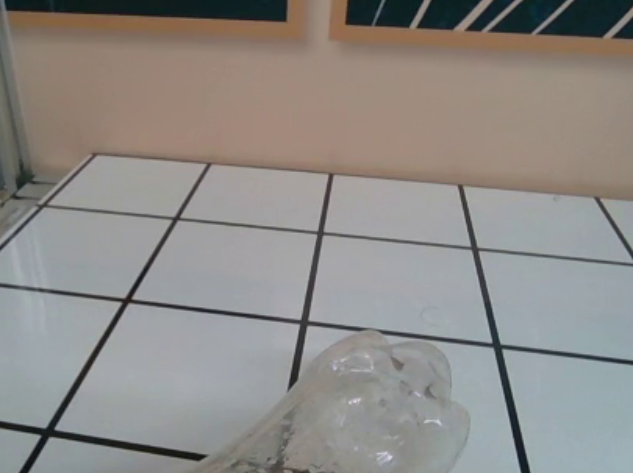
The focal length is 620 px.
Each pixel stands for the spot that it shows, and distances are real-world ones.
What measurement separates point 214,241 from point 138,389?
0.467 ft

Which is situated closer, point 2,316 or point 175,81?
point 2,316

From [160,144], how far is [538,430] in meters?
0.361

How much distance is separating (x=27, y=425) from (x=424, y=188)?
33.8cm

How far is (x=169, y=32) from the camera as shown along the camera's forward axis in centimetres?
46.5

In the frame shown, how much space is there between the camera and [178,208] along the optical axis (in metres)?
0.436

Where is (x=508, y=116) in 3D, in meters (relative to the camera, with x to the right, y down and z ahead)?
(0.139, -0.087, 0.477)

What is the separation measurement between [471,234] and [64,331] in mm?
268

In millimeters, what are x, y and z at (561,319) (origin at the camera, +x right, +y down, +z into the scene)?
(133, 46, 351)

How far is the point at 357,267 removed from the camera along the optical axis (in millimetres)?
384

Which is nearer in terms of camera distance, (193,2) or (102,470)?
(102,470)

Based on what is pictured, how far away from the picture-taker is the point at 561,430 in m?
0.276

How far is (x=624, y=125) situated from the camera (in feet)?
1.557

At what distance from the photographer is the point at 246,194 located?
0.462 metres

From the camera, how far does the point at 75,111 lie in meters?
0.498

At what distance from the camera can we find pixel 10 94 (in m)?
0.486

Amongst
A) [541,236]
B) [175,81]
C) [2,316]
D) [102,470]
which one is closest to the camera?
[102,470]

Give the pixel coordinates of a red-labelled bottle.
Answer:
(349, 431)
